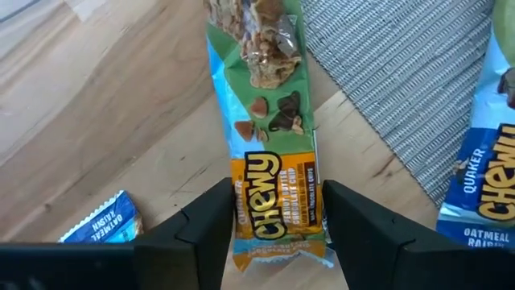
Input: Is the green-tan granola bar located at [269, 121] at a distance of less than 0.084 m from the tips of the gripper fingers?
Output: yes
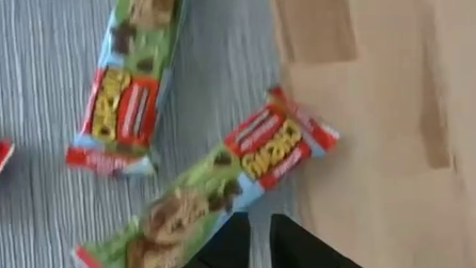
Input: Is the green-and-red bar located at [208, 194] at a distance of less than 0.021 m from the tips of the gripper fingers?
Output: no
